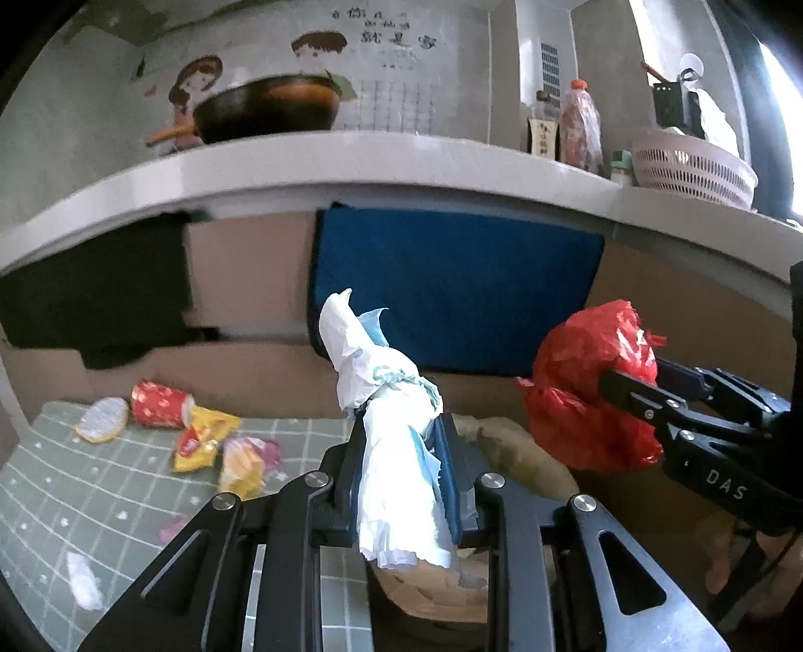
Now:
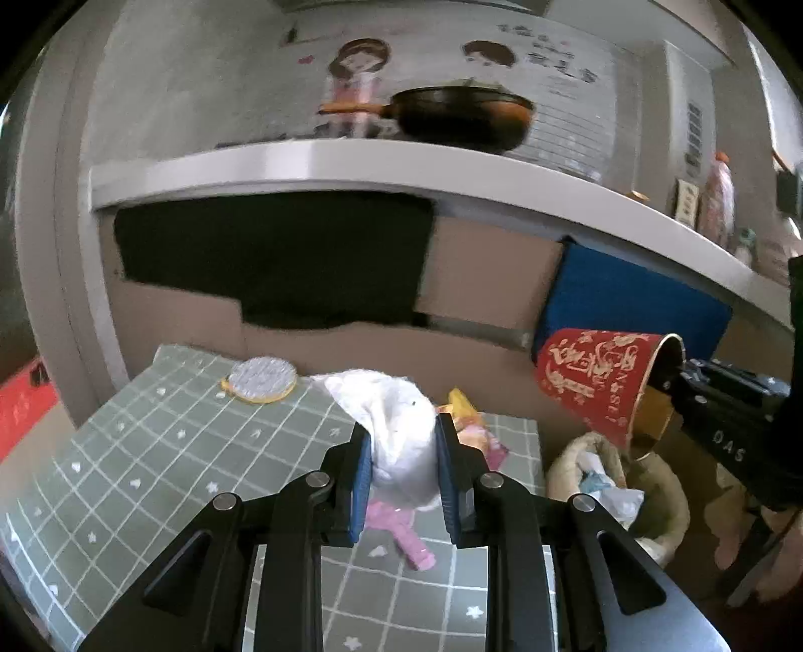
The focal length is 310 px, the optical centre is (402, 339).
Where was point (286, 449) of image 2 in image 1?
[114, 482]
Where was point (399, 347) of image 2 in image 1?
[194, 366]
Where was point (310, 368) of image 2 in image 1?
hidden
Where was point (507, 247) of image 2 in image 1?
[255, 236]
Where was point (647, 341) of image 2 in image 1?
moved
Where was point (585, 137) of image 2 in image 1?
[425, 104]
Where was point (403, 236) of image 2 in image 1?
[160, 256]
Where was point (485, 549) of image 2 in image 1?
hidden
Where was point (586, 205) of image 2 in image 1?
[325, 160]
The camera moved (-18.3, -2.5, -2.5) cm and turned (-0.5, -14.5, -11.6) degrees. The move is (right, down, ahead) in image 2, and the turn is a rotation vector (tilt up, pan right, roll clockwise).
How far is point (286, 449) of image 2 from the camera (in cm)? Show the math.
Same point in image 1: (114, 482)
Lens distortion: too large to triangulate
Depth ≈ 33.6 cm
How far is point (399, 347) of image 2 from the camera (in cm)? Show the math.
Same point in image 1: (194, 366)
Lens distortion: too large to triangulate
Depth ≈ 43.4 cm
